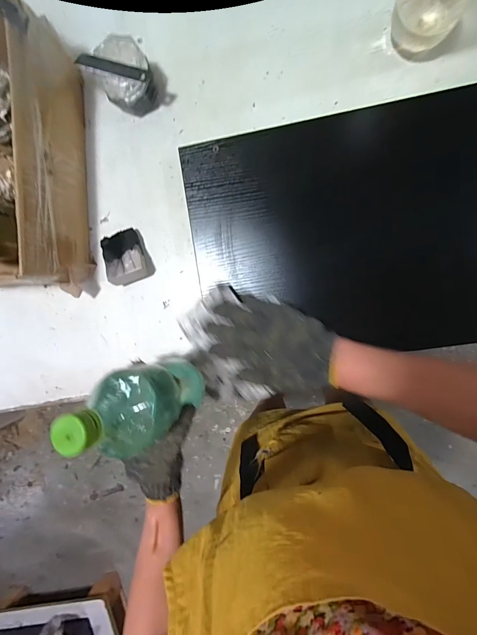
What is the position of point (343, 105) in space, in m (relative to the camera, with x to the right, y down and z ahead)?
(0.139, -0.280, 0.418)

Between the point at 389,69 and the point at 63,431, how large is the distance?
21.49 inches

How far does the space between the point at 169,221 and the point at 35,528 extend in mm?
1991

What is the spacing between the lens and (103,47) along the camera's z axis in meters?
0.396

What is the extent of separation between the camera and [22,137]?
0.350m

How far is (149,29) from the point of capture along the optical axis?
1.465 ft

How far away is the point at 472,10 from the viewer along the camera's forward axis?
38.9 cm

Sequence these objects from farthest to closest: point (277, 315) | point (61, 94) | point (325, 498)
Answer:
point (61, 94), point (277, 315), point (325, 498)

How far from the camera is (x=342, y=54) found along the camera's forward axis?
416mm

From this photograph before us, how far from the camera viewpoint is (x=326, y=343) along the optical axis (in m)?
0.373

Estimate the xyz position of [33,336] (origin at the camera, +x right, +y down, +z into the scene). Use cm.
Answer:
(-32.3, 3.0, 49.9)

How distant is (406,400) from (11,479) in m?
1.968

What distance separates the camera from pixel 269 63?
42.5 cm

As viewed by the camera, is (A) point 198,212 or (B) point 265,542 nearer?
(B) point 265,542

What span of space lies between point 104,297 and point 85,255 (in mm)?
66

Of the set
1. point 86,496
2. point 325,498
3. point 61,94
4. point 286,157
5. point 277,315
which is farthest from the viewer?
point 86,496

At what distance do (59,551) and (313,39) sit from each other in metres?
2.303

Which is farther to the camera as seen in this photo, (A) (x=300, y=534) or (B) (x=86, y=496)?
(B) (x=86, y=496)

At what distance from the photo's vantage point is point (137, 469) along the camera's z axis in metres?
0.347

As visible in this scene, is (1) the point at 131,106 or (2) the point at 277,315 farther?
(1) the point at 131,106

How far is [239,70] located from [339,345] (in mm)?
393

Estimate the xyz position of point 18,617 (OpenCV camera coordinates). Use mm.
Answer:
(-1066, 1458, 1534)

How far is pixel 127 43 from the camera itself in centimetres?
38.8
